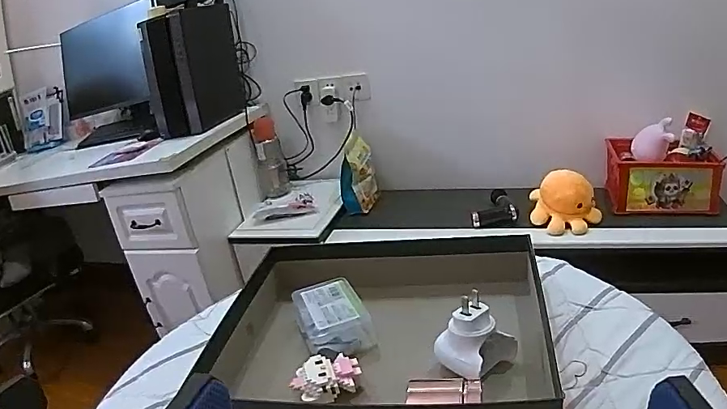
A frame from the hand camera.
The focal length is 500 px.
Width of the orange plush at (x=564, y=198) please.
0.16 metres
Depth reading at the orange plush at (x=564, y=198)?
1.26 metres
